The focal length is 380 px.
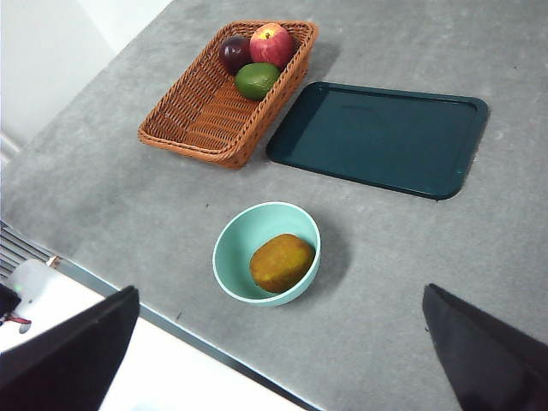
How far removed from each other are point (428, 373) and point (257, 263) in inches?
7.60

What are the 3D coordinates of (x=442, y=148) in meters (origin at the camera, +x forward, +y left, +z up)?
(0.476, -0.198, 0.069)

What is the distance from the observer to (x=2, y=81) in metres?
1.242

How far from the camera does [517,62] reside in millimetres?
523

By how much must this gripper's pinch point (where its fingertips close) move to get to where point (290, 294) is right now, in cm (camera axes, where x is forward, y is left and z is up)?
(25.2, -0.9, -5.9)

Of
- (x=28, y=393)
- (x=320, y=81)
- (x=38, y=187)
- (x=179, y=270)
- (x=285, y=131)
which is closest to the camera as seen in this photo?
(x=28, y=393)

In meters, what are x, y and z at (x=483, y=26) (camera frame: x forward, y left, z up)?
(0.583, -0.304, 0.269)

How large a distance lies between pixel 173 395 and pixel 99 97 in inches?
24.60

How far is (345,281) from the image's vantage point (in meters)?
0.421

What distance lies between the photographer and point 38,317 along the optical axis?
0.520 metres

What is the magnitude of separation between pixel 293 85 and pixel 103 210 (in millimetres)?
353

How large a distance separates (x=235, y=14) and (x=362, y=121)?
45.4 cm

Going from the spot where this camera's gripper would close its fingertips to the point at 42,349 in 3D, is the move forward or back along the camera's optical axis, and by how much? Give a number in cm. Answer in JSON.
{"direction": "back", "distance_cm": 4.0}

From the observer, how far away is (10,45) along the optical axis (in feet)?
3.974

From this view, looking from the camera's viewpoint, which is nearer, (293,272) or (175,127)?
(293,272)

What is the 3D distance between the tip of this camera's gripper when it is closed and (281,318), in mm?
311

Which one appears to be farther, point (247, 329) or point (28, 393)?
point (247, 329)

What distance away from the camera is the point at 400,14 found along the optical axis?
65.6 centimetres

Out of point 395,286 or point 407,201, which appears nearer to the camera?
point 395,286

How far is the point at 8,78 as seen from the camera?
1.251 m

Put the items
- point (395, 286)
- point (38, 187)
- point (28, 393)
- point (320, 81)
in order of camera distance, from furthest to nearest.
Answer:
point (38, 187)
point (320, 81)
point (395, 286)
point (28, 393)

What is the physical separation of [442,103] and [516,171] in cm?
13.8

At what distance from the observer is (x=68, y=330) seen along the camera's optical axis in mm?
92

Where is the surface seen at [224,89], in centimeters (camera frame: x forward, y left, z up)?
(66.6, 9.7, 19.8)

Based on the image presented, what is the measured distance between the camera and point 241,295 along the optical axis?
0.398 metres

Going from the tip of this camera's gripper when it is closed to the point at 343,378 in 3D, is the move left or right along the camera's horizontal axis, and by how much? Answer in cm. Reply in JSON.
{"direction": "right", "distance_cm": 5.8}

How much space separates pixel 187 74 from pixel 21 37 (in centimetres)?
94.7
